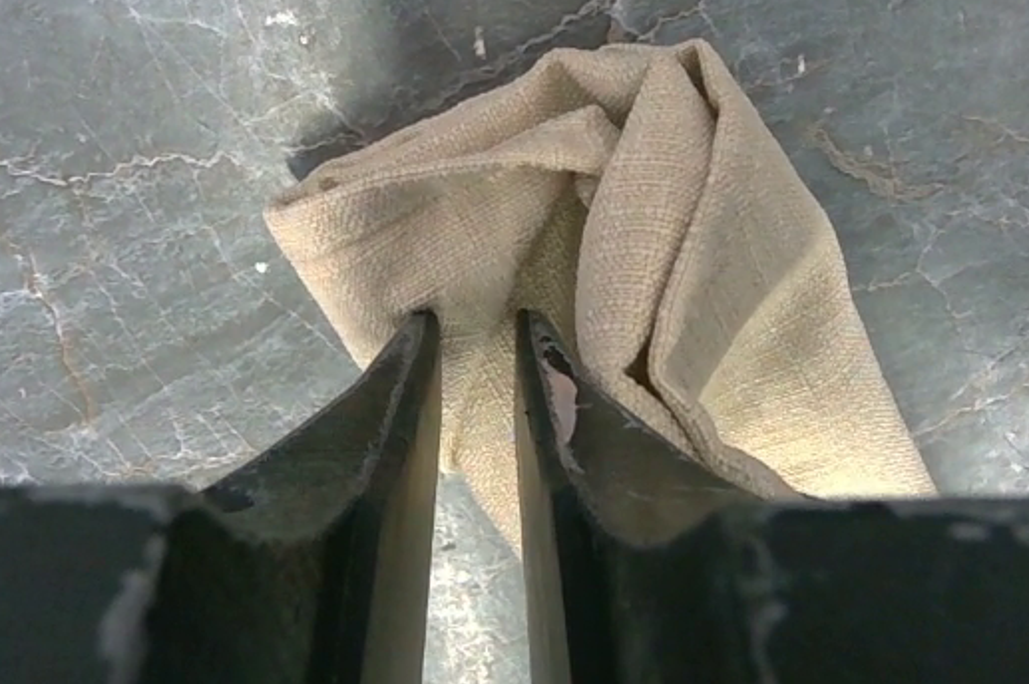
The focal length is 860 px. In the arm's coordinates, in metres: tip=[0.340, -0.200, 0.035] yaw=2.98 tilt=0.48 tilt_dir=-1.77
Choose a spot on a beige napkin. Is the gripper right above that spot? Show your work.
Beige napkin: at (598, 201)
Spot straight below the gripper: (474, 329)
Error right in the image: about 0.019 m
Error up in the image: about 0.028 m
Image right, in the arm's axes = (cos(yaw), sin(yaw)) = (cos(2.98), sin(2.98)) = (-0.987, 0.161)
Image up, in the arm's axes = (-sin(yaw), cos(yaw)) = (-0.161, -0.987)
Move = error right * image right + error up * image up = 0.019 * (-0.987, 0.161) + 0.028 * (-0.161, -0.987) = (-0.023, -0.025) m
Goal = tip + move = (0.340, -0.200) + (-0.023, -0.025) = (0.317, -0.225) m
Distance to move = sqrt((-0.023)^2 + (-0.025)^2) = 0.034 m
Lined up (within 0.02 m)? 0.034 >= 0.02, so no
